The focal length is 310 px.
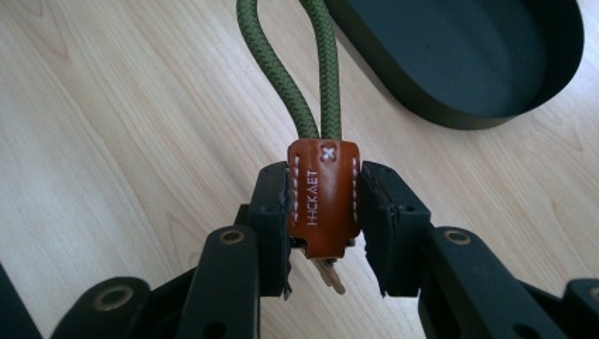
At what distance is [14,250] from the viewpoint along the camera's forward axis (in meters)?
0.193

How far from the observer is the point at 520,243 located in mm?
221

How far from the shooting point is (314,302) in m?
0.201

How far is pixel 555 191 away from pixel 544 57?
111 millimetres

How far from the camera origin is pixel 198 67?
0.744 ft

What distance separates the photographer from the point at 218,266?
6.2cm

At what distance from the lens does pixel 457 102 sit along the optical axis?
23.6cm

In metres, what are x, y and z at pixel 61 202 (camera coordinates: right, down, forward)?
(-0.156, 0.021, 0.201)

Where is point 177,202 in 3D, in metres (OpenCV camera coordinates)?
(-0.082, 0.022, 0.207)

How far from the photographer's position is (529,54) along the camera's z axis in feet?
0.819

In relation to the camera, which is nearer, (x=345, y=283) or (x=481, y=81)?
(x=345, y=283)

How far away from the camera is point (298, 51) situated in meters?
0.236

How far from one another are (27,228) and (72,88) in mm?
99

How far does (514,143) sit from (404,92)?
9.8 cm

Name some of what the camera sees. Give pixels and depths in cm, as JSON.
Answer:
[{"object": "key strap", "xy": [321, 191], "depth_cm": 9.8}]

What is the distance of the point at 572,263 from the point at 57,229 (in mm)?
357
